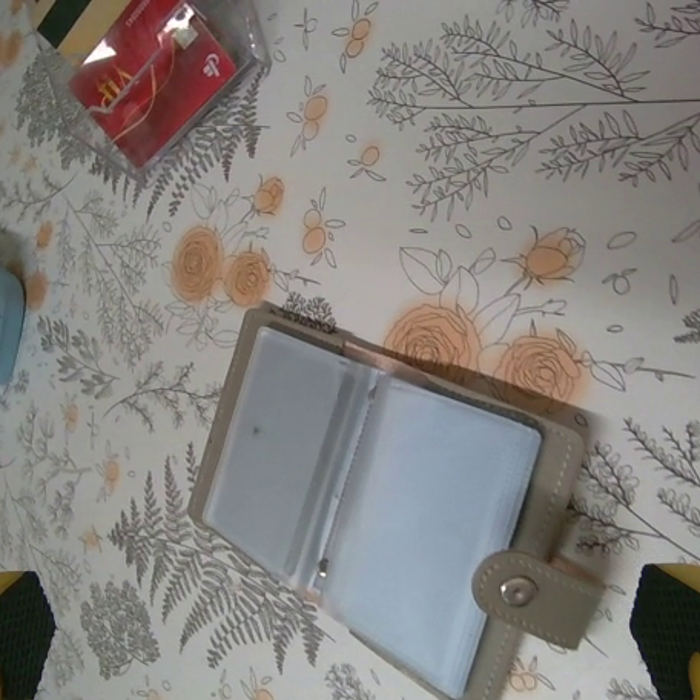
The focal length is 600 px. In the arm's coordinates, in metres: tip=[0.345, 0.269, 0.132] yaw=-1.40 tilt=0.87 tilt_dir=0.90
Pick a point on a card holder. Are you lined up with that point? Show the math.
Card holder: pixel (378, 524)
Spot straight below the gripper: (577, 529)
Error right in the image ≈ -0.065 m
Error up in the image ≈ 0.000 m
Image right, in the arm's axes = (cos(yaw), sin(yaw)) = (cos(-1.40), sin(-1.40)) = (0.170, -0.985)
Image up, in the arm's axes = (-sin(yaw), cos(yaw)) = (0.985, 0.170)
Move = error right × image right + error up × image up = -0.065 × (0.170, -0.985) + 0.000 × (0.985, 0.170) = (-0.011, 0.064) m
Goal = tip + move = (0.345, 0.269) + (-0.011, 0.064) = (0.334, 0.333) m
Distance to move = √((-0.011)² + 0.064²) = 0.065 m
Lined up (within 0.02 m)? 0.065 ≥ 0.02, so no
